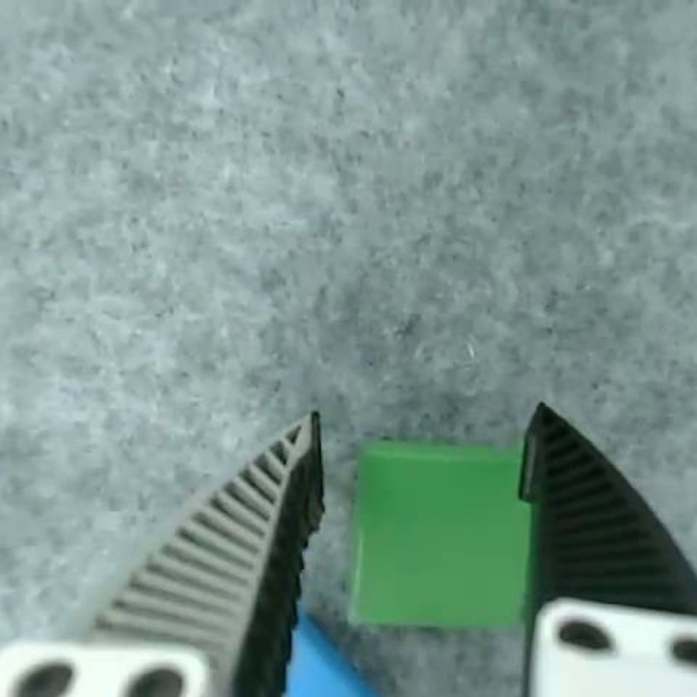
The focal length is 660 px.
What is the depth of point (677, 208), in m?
0.141
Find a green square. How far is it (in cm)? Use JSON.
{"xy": [442, 523], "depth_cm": 13.1}
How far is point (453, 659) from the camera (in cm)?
14.6
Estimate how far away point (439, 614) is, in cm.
13.4
